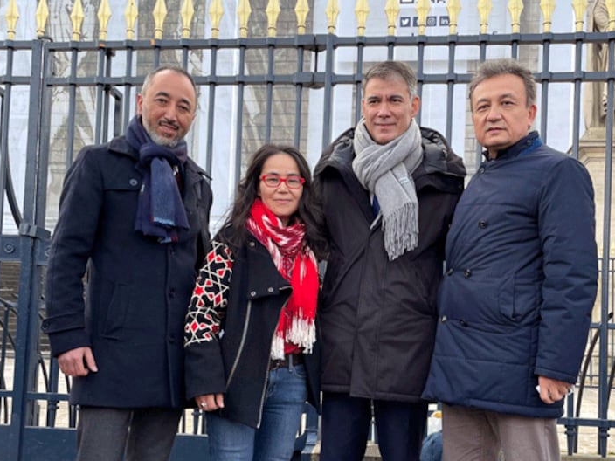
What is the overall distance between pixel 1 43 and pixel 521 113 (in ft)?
10.6

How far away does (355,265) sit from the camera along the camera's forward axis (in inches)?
115

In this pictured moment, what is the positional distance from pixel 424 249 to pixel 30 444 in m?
2.67

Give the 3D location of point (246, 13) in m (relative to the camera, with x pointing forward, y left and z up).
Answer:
(4.46, 0.34, 1.23)

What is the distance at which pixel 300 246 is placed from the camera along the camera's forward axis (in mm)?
2907

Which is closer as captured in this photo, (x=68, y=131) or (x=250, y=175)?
(x=250, y=175)

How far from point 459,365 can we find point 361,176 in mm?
775

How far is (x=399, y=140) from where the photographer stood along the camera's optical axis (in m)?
2.91

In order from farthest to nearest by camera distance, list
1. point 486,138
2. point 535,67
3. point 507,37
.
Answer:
point 535,67 → point 507,37 → point 486,138

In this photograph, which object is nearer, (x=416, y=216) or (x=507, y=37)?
(x=416, y=216)

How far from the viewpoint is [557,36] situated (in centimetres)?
418

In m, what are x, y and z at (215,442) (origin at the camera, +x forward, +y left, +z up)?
(2.82, 0.33, -0.76)

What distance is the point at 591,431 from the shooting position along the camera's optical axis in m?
5.86

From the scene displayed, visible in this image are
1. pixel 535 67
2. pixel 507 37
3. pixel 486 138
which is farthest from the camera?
pixel 535 67

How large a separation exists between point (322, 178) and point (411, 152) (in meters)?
0.36

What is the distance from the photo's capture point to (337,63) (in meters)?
17.5

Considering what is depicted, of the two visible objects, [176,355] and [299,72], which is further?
[299,72]

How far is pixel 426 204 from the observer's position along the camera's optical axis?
9.66 feet

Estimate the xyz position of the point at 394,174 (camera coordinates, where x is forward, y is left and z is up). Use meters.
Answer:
(2.88, -0.32, 0.21)

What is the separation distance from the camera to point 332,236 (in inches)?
117

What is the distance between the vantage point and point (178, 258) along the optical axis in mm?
2921

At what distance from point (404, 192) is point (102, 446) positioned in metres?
1.40

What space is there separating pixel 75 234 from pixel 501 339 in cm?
151
